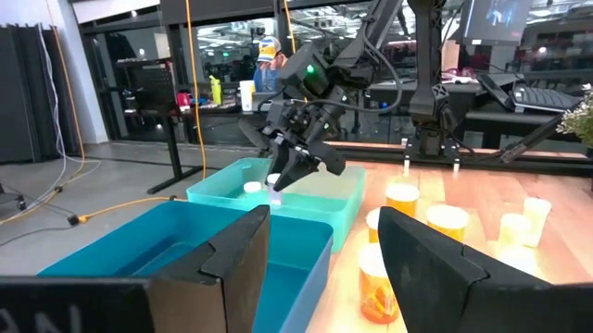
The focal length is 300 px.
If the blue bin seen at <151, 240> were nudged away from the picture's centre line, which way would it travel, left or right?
Left.
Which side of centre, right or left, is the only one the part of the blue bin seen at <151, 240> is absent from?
Right.
